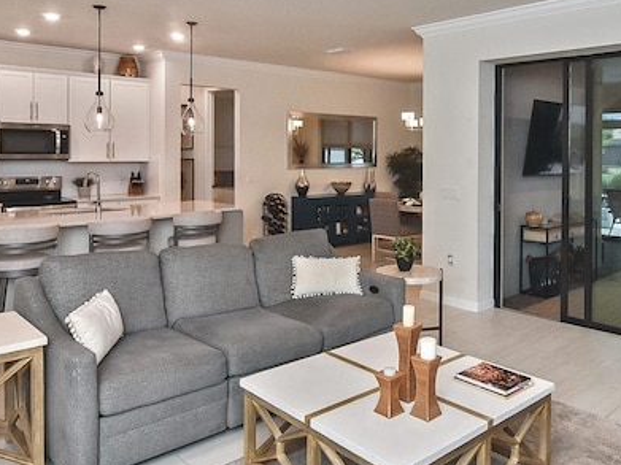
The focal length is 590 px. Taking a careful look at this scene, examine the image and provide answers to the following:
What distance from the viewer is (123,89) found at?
733cm

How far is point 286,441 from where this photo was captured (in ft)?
8.67

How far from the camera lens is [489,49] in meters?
5.06

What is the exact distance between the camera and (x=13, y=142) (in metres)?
6.73

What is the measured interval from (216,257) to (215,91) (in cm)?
596

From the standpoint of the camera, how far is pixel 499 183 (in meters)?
5.42

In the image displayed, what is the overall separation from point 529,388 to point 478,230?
296cm

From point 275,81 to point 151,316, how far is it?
17.6 ft

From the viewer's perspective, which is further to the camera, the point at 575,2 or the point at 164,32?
the point at 164,32

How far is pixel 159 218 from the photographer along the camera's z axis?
206 inches

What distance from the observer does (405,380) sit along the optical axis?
2401mm

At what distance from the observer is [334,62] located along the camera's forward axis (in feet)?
25.4

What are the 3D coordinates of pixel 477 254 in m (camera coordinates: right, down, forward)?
(1.54, 0.21, 5.36)

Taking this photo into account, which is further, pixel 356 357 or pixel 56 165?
pixel 56 165

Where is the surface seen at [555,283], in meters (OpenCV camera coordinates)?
(2.31, 0.48, 5.43)

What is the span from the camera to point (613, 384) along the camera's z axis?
365cm

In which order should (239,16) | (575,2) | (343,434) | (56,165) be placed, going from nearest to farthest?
(343,434) → (575,2) → (239,16) → (56,165)

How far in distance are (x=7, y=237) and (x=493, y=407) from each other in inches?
137

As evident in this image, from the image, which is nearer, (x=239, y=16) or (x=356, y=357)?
(x=356, y=357)

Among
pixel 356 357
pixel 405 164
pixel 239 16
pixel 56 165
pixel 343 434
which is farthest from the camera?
pixel 405 164

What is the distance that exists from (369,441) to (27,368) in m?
1.79

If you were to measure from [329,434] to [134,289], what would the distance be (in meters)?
1.68

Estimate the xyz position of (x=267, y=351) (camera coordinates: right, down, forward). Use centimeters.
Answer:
(-22, 62, 320)
